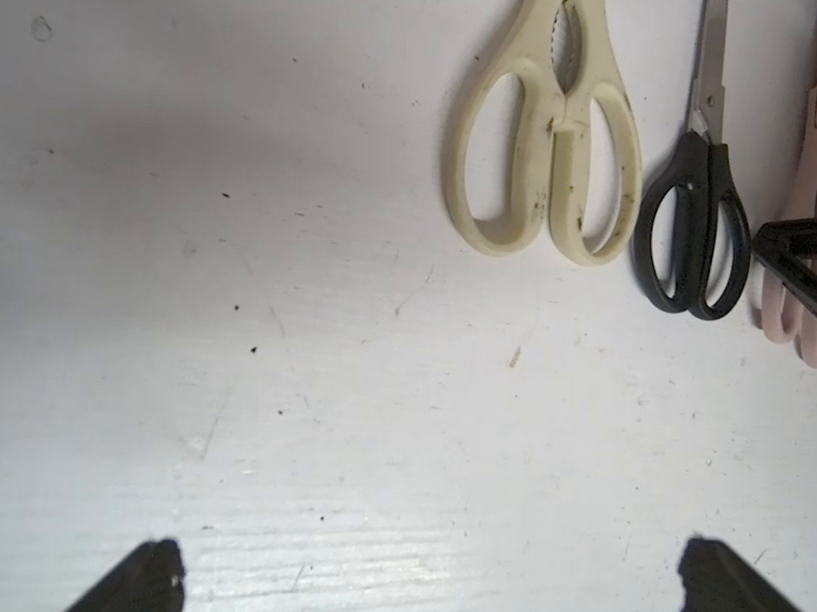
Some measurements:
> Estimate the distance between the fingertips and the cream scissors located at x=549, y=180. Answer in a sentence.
Measured from the fingertips, the cream scissors located at x=549, y=180 is 12.9 centimeters away.
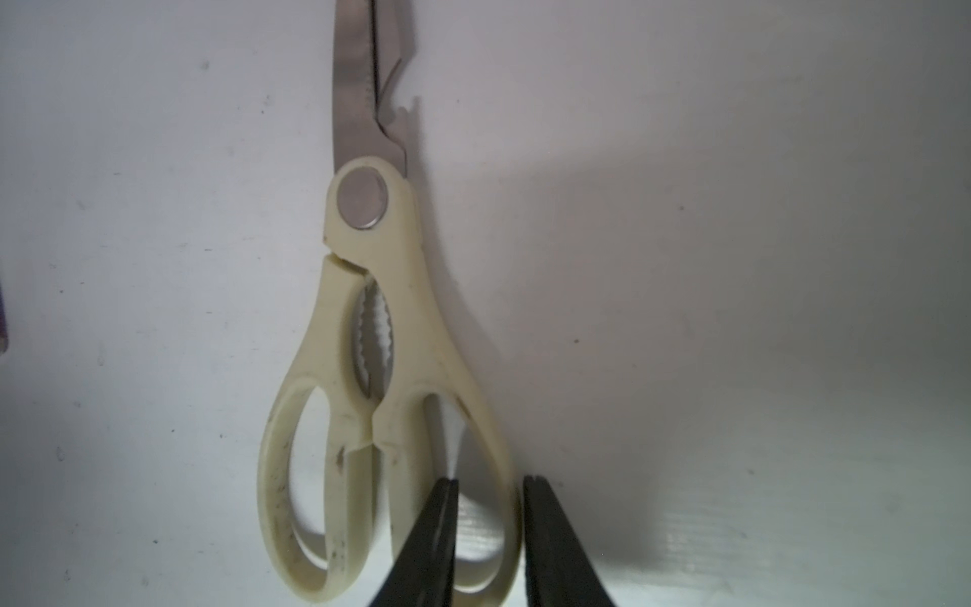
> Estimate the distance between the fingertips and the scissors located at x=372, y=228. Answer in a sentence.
Measured from the fingertips, the scissors located at x=372, y=228 is 7.5 centimeters away.
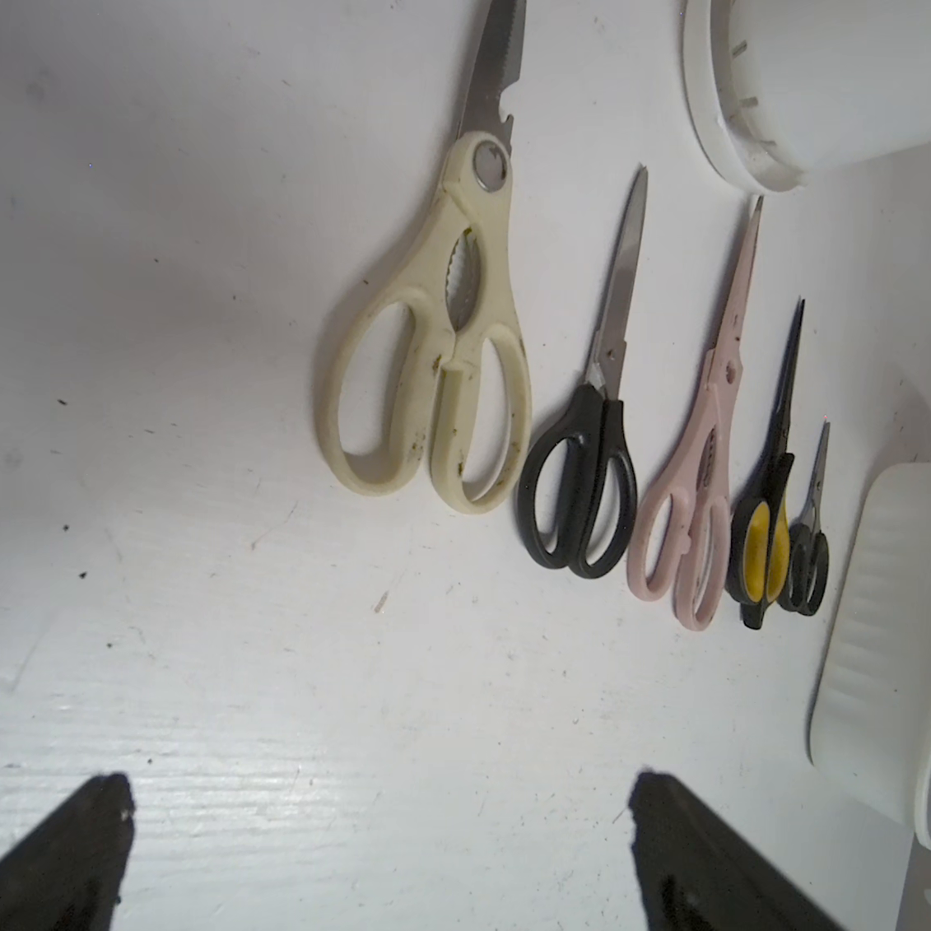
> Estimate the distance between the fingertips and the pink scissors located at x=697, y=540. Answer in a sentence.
Measured from the fingertips, the pink scissors located at x=697, y=540 is 24.6 centimeters away.
